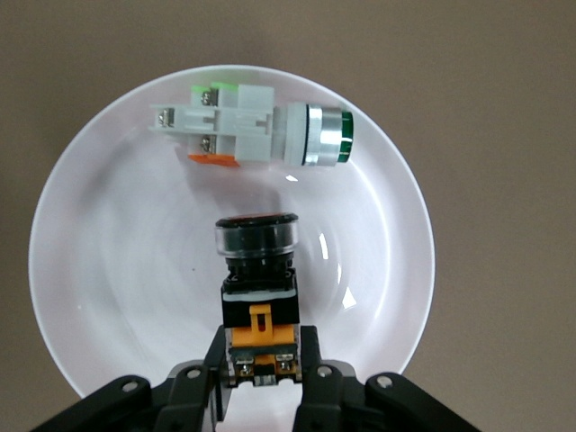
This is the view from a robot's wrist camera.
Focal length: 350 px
- Range to point (447, 382) in cm? Number only.
= 18.7
- how far away is point (190, 349) from the camera in this shot
Answer in cm. Number only.
= 17.6
- distance from camera to point (66, 73) in cm? Number only.
= 16.7
- Depth estimate for point (354, 184), please. Answer in cm. Number only.
= 17.1
